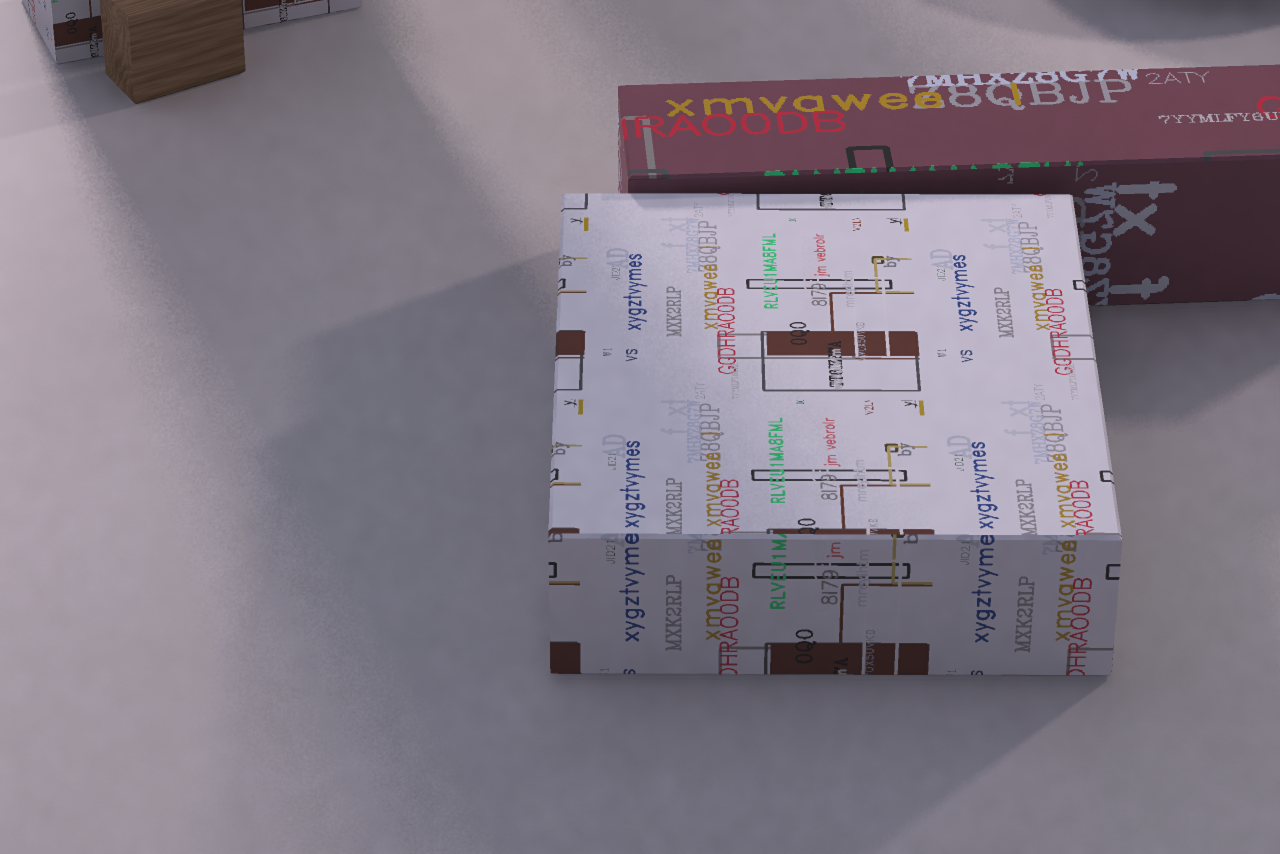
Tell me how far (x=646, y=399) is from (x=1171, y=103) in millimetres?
183

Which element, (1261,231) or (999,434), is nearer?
(999,434)

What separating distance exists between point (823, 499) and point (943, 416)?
4.3 centimetres

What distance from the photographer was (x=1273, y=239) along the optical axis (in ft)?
3.534

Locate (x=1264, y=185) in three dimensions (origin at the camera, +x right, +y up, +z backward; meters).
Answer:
(0.156, 0.060, -1.068)

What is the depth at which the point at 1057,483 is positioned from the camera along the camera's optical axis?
956 mm

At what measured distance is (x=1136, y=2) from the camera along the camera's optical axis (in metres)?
1.214

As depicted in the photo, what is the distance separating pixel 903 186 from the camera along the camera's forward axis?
3.482ft

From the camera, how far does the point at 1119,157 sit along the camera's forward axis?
1062 millimetres

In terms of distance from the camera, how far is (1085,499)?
951 mm

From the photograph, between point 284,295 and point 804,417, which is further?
point 284,295

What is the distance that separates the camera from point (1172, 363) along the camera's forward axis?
3.495 ft

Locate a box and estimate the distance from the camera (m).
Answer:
(828, 438), 0.971 m

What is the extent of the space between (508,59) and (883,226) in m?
0.181

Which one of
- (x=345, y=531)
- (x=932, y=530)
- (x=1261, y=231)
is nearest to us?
(x=932, y=530)

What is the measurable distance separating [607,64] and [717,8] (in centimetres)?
4.4

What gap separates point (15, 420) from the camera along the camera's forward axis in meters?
1.045

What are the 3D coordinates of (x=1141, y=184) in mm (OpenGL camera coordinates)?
(125, 60, -1065)
